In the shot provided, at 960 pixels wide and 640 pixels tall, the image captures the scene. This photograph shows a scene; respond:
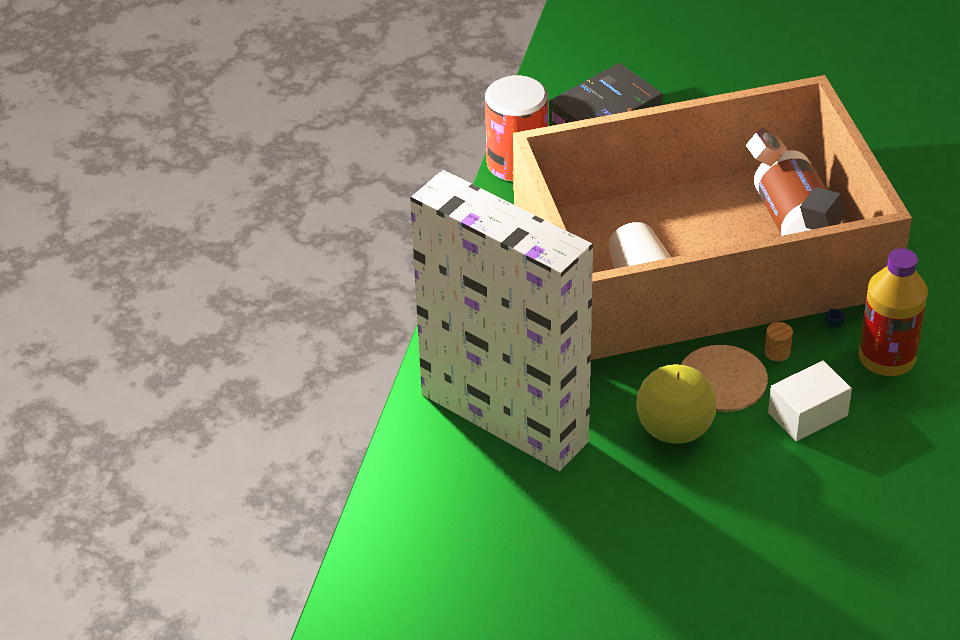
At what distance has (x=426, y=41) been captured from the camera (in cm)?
428.9

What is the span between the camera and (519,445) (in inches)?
89.81

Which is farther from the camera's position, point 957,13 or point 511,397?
point 957,13

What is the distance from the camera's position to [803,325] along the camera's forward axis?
94.82 inches

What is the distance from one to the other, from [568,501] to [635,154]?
489 mm

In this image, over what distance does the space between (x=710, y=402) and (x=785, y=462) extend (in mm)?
104

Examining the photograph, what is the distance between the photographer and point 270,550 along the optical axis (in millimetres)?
3374

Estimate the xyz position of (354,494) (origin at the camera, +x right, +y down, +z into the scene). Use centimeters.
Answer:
(-13.1, 18.2, 224.6)

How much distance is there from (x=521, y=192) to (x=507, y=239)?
40.0 centimetres

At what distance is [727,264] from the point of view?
232.9cm

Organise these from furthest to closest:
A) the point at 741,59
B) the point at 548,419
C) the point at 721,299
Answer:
1. the point at 741,59
2. the point at 721,299
3. the point at 548,419

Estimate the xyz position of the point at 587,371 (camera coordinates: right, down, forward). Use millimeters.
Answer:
(110, 53, 2209)

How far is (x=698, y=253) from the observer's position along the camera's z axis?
7.612ft

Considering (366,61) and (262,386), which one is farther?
(366,61)

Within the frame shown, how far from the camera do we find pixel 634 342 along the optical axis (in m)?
2.376

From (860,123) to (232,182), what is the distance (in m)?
1.632

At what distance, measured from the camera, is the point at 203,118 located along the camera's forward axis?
13.558 feet
